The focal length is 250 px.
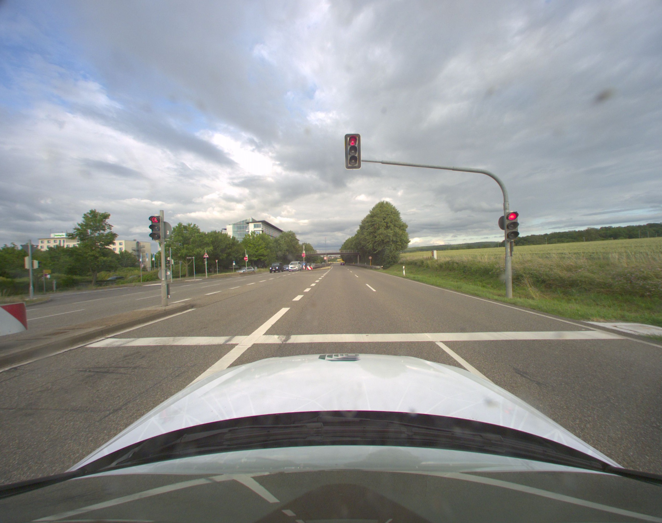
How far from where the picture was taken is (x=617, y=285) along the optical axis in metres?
8.97

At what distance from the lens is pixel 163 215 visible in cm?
858

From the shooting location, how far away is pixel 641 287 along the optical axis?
832 centimetres

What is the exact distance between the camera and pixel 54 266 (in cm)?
4154

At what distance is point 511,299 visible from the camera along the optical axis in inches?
349

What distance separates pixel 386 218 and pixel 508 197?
1491 inches

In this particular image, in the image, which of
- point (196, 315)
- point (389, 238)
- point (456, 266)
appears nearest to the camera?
point (196, 315)

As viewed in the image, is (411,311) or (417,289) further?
(417,289)

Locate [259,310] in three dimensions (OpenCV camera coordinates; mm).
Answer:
(-2457, 1600, 8023)

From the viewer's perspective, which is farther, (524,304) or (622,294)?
(622,294)

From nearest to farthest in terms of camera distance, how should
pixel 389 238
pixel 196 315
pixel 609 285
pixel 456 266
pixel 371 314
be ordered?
pixel 371 314 < pixel 196 315 < pixel 609 285 < pixel 456 266 < pixel 389 238

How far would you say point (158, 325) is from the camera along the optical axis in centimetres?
636

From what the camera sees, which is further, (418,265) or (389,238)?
(389,238)

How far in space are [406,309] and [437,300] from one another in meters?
2.08

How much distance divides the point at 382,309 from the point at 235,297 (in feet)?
22.5

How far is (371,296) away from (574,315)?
633 centimetres

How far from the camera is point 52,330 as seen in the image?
18.8ft

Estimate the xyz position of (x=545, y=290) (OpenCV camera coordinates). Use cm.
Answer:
(979, 142, 1153)

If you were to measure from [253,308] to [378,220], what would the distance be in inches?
1617

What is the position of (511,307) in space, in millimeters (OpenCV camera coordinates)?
(5516, 1456, 7783)

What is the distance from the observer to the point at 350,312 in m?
7.36

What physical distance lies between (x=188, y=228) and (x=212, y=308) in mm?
47747

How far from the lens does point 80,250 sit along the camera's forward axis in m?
40.5
